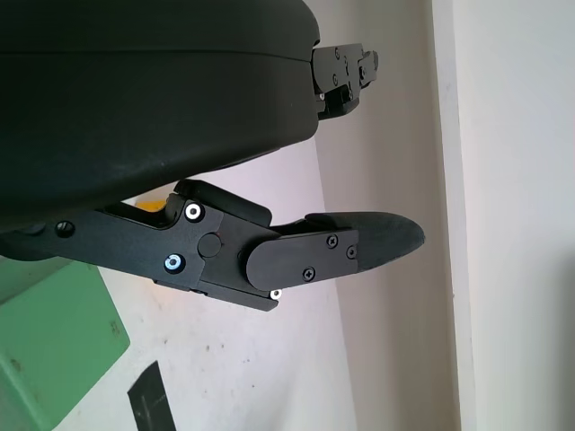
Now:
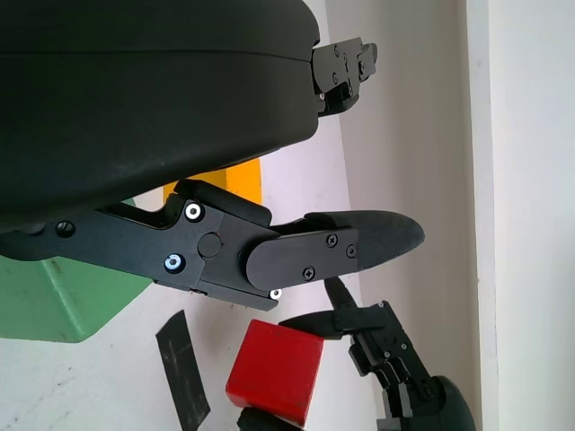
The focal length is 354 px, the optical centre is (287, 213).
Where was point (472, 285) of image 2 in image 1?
[447, 300]
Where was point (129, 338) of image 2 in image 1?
[99, 401]
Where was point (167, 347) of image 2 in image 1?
[140, 403]
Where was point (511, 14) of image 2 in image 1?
[475, 42]
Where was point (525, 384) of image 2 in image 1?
[501, 394]
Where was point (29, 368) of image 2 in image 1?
out of view
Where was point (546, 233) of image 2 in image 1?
[516, 249]
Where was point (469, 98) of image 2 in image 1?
[439, 120]
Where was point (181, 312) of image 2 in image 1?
[155, 363]
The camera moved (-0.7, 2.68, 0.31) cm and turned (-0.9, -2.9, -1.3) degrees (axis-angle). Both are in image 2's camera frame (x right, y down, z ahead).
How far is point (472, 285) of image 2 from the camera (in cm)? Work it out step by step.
Same point in image 1: (447, 300)
Lens distortion: small
Without the rotation = (447, 300) rotated by (0.9, 2.9, 1.3) degrees = (466, 300)
Disparity in y = 300 − 285 = 15 px
Pixels from centre = 300 − 213 = 87 px
Depth = (focal length × move down − pixels from centre × move ahead) / disparity = (354 × 2.68 − 87 × 0.31) / 15 = (948.72 − 26.97) / 15 = 921.75 / 15 = 61.5 cm
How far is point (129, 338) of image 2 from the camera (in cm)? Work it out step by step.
Same point in image 1: (99, 401)
Lens distortion: small
Without the rotation = (99, 401) rotated by (0.9, 2.9, 1.3) degrees = (119, 385)
Disparity in y = 385 − 338 = 47 px
Pixels from centre = 385 − 213 = 172 px
Depth = (focal length × move down − pixels from centre × move ahead) / disparity = (354 × 2.68 − 172 × 0.31) / 47 = (948.72 − 53.32) / 47 = 895.4 / 47 = 19.1 cm
